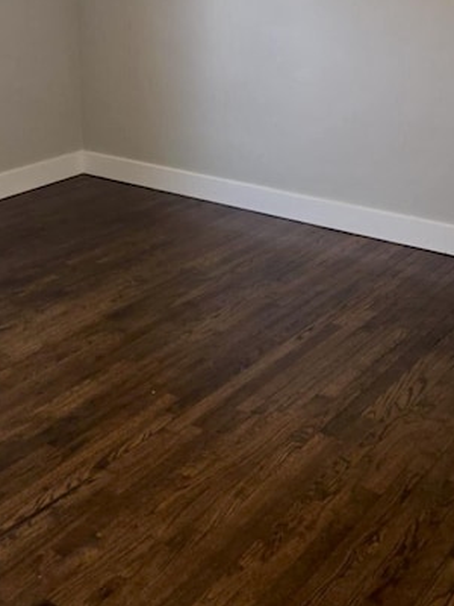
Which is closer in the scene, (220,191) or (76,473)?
(76,473)

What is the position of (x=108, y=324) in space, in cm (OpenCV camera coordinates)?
(-44, 8, 316)

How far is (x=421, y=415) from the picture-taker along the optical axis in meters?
2.62

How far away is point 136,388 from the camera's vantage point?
2.75 m

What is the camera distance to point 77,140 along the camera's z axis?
195 inches

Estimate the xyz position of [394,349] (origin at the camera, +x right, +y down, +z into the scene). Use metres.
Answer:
(0.58, 0.15, 2.98)

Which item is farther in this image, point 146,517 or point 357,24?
point 357,24

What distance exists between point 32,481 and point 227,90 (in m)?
2.52

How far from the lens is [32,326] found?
3.16 metres

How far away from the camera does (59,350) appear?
2.98 meters

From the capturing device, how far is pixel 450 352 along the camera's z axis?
2.97m

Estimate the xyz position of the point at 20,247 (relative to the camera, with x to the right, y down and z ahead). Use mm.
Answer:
(-964, -261, 3892)

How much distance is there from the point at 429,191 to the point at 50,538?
236cm

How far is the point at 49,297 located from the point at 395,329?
1365mm

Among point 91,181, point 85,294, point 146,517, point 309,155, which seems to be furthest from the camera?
point 91,181

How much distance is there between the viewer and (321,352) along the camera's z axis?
117 inches

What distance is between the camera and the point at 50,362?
290cm

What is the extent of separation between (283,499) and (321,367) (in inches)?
27.3

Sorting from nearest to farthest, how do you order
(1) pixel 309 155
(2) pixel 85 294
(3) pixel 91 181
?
(2) pixel 85 294, (1) pixel 309 155, (3) pixel 91 181

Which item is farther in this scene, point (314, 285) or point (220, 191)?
point (220, 191)

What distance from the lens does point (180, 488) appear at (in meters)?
2.30

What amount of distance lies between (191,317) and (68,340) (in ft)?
1.54

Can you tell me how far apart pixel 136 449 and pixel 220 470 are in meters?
0.26
